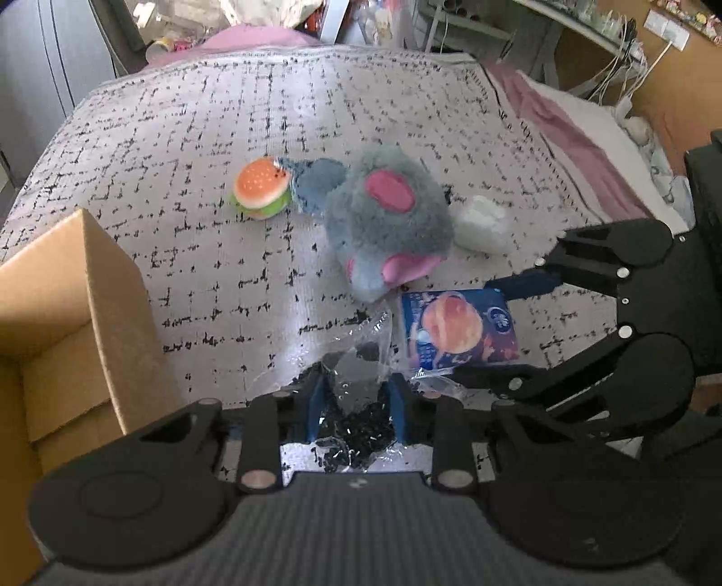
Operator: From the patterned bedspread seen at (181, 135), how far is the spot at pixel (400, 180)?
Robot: 30.9 cm.
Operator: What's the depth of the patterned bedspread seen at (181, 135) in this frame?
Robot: 32.7 cm.
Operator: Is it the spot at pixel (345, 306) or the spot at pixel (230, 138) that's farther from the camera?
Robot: The spot at pixel (230, 138).
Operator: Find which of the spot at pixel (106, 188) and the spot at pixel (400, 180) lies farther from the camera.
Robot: The spot at pixel (106, 188).
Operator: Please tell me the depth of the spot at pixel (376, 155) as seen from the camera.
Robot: 17.5 cm.
